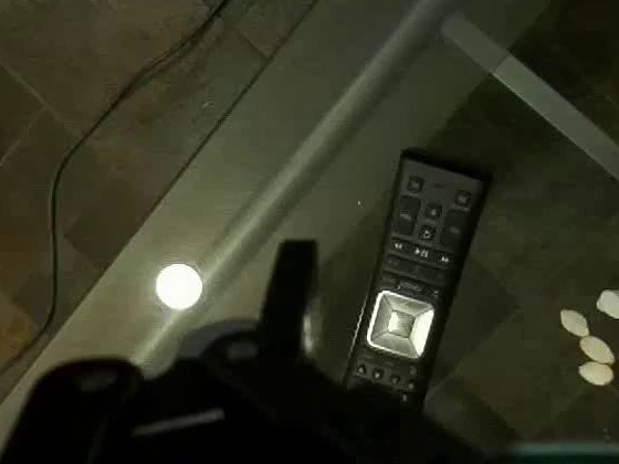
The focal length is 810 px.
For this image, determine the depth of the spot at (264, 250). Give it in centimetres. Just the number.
52.0
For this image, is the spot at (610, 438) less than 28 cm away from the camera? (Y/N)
N.
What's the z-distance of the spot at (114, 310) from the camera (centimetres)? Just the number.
53.9
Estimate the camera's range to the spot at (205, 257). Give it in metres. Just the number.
0.522
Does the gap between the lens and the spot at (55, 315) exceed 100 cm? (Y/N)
Y.
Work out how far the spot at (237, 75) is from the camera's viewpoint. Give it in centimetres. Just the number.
126.5
